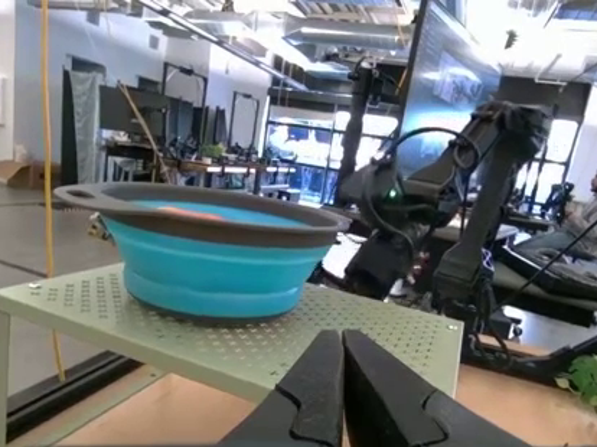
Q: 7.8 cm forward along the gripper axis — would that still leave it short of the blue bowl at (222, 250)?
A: Yes
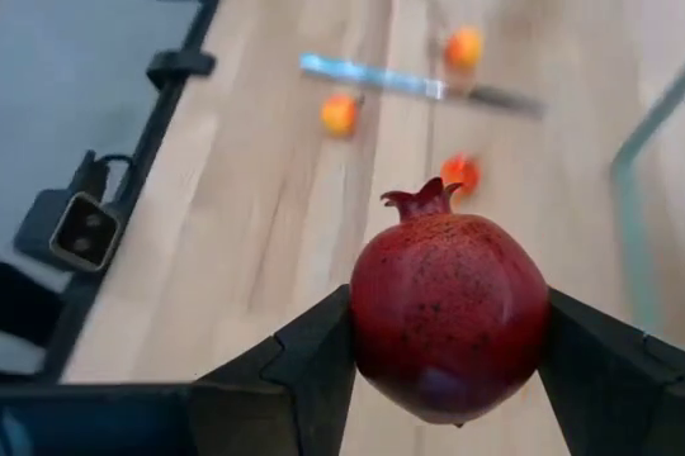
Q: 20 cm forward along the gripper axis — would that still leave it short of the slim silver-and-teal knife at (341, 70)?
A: Yes
